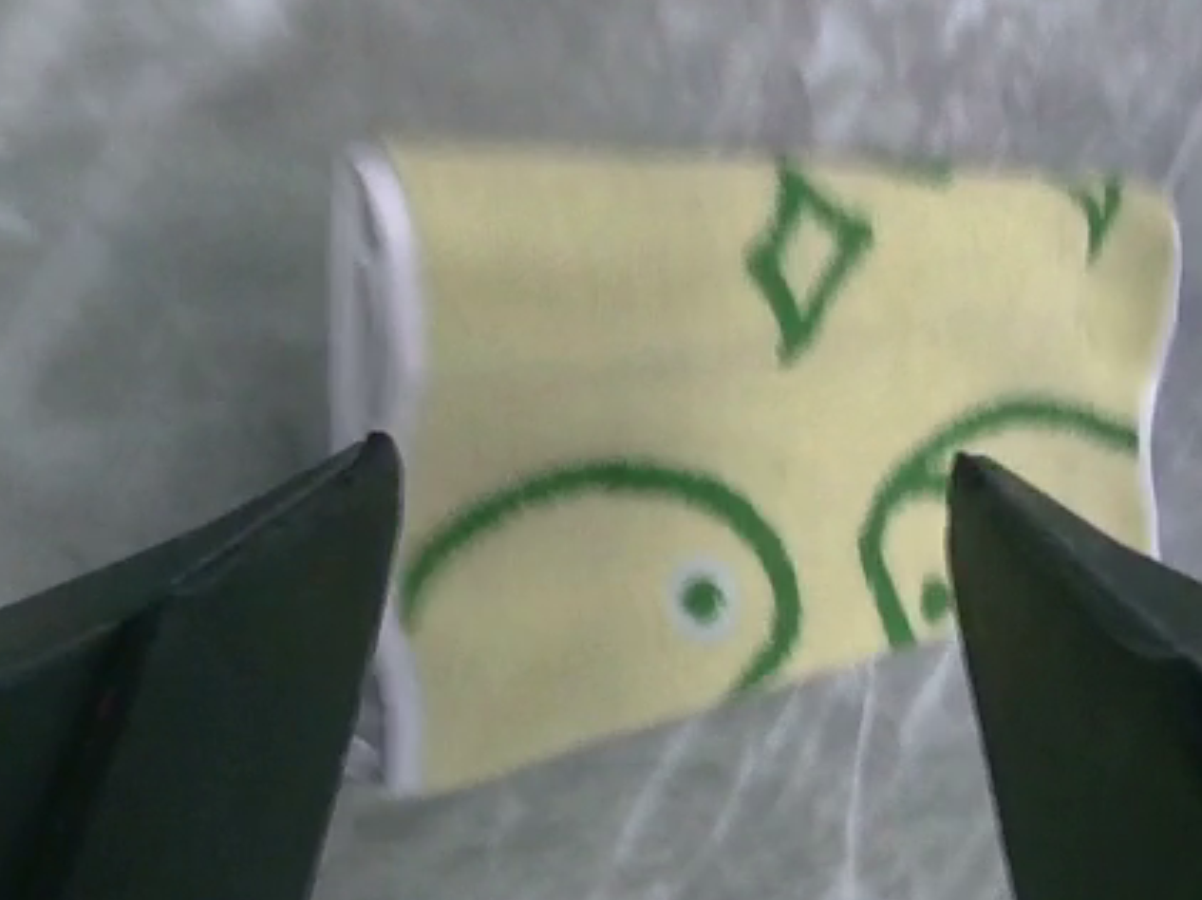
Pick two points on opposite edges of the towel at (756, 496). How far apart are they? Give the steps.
True span: about 12.4 cm
Opposite edges: (756, 160), (756, 690)
Span in the image = 690 - 160 = 530 px
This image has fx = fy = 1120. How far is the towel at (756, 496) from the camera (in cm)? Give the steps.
Distance = focal length * true span / span in the image = 1120 * 12.4 / 530 = 26.2 cm
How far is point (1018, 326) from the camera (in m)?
0.312
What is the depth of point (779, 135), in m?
0.270
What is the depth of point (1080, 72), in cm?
33.1
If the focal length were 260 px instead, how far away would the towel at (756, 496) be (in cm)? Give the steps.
Distance = focal length * true span / span in the image = 260 * 12.4 / 530 = 6.1 cm
